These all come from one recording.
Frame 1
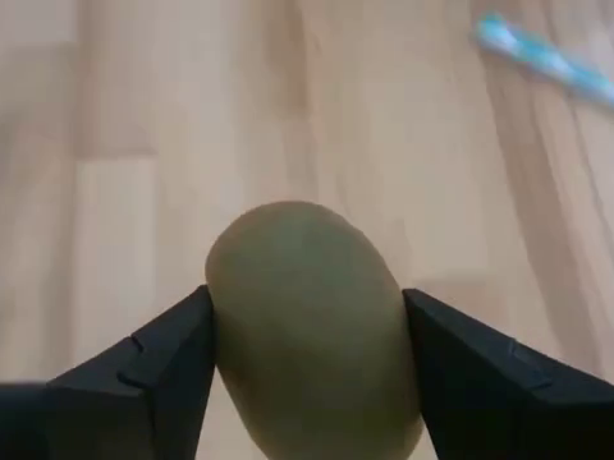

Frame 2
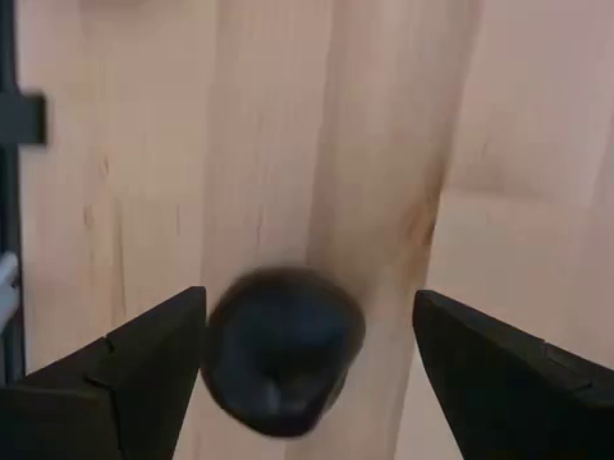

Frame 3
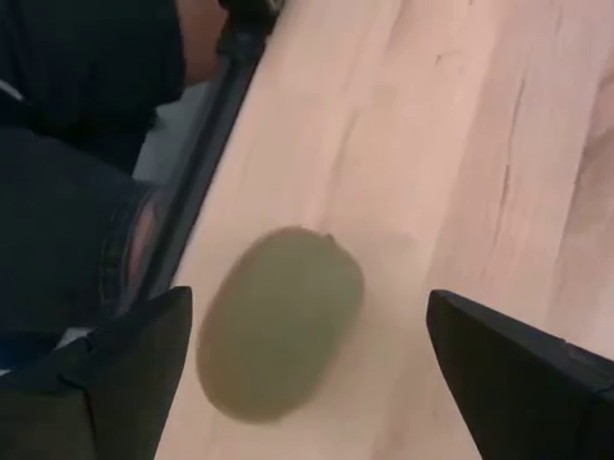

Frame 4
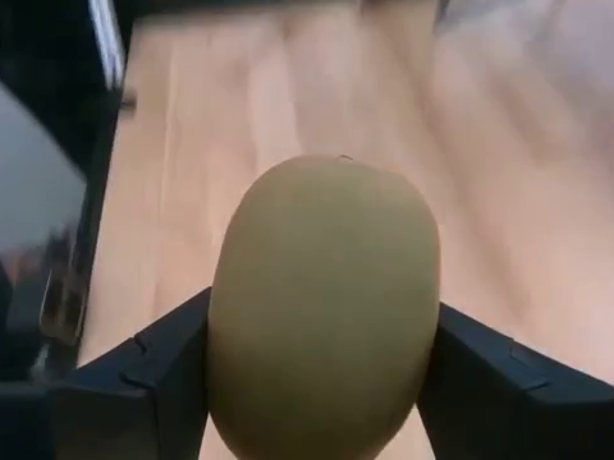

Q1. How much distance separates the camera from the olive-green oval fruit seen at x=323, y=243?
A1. 7.6 cm

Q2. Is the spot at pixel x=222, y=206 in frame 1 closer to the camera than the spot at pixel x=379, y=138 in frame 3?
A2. no

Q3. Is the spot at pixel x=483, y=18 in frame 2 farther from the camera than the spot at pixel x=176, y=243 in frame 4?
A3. no

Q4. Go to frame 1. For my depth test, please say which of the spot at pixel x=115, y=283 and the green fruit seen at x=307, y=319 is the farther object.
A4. the spot at pixel x=115, y=283

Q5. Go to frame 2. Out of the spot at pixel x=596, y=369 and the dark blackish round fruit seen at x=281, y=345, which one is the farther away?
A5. the dark blackish round fruit seen at x=281, y=345

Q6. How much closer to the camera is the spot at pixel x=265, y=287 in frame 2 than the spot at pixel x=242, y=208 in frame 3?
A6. 5.0 cm

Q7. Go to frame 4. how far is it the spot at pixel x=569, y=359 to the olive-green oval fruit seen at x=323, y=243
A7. 28.3 cm

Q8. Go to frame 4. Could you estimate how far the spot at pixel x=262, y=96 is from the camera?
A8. 45.1 cm

